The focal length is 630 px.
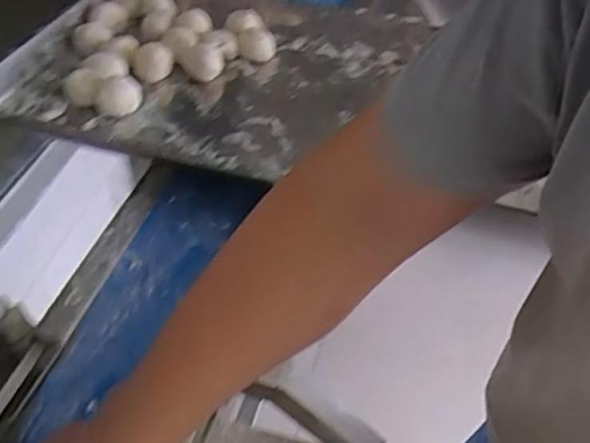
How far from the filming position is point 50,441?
42.8cm

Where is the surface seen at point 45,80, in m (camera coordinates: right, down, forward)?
(-0.325, -0.184, 0.817)

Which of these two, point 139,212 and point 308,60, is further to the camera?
point 308,60

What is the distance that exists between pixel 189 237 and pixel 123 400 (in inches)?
10.98

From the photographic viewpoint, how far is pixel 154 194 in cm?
67.5

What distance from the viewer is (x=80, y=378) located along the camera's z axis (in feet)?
1.729

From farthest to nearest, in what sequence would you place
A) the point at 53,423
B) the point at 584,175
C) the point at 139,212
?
the point at 139,212
the point at 53,423
the point at 584,175

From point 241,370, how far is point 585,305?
0.639 ft

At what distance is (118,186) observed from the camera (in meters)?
1.486

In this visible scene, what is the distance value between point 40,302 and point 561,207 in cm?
133.4

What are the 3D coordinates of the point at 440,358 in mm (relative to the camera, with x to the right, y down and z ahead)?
(324, 306, 1398)

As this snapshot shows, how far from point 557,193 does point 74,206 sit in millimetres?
1272

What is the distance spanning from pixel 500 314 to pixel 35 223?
1.047m

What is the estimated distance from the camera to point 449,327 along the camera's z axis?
140.7 centimetres

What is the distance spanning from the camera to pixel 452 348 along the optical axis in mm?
1409

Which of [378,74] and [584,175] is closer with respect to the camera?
[584,175]

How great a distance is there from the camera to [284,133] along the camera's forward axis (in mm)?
763

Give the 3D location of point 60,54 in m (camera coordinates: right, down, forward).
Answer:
(-0.313, -0.223, 0.837)

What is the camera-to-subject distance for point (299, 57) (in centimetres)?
88.4

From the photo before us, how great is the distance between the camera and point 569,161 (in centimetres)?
28.3

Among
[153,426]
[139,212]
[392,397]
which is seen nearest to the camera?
[153,426]

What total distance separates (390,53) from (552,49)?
0.629 meters

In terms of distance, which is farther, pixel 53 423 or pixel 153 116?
pixel 153 116
